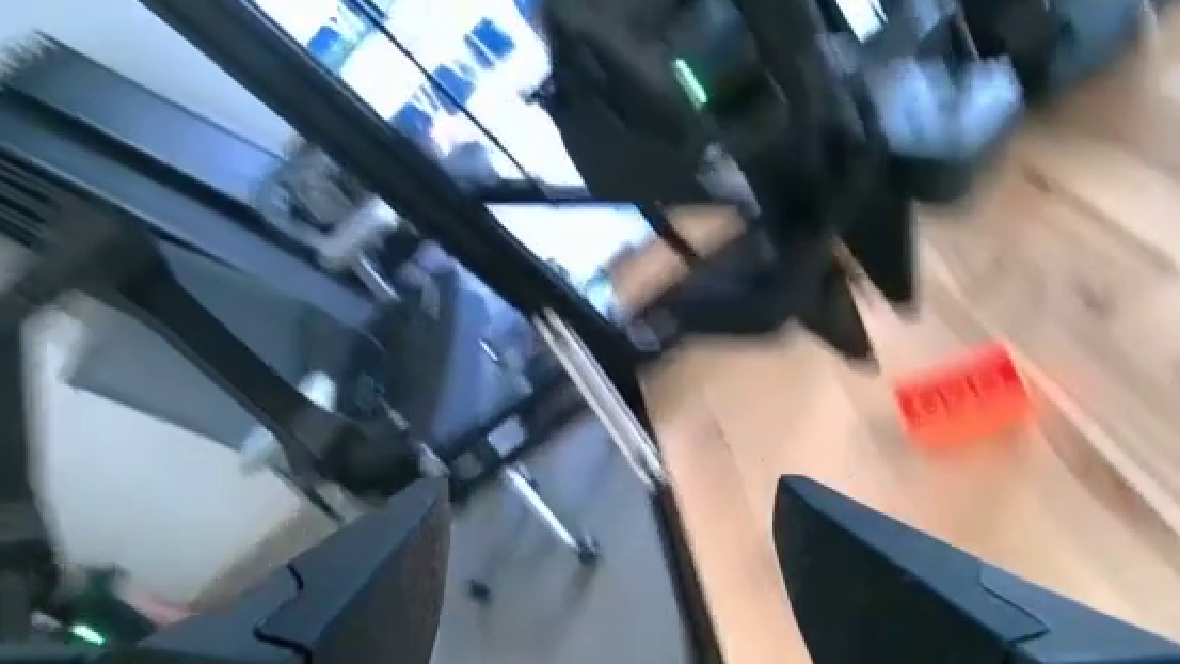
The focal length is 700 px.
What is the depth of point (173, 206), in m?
2.46
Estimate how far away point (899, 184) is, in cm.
30.8
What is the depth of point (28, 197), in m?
2.30
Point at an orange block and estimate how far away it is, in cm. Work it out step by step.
Location: (961, 402)
Endpoints: (948, 363), (978, 439)
Size in the image = sqrt((978 - 948)^2 + (439 - 363)^2) = 82 px
Physical size ≈ 4.5 cm
Distance from the camera = focal length * physical size / size in the image = 700 * 4.5 / 82 = 38.4 cm
